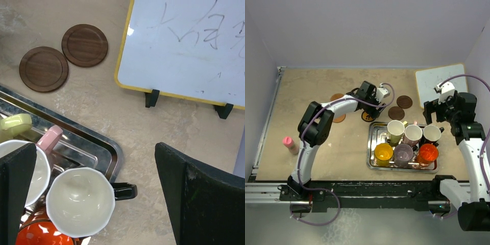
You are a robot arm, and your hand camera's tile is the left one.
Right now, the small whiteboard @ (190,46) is 29 centimetres from the gripper tips.
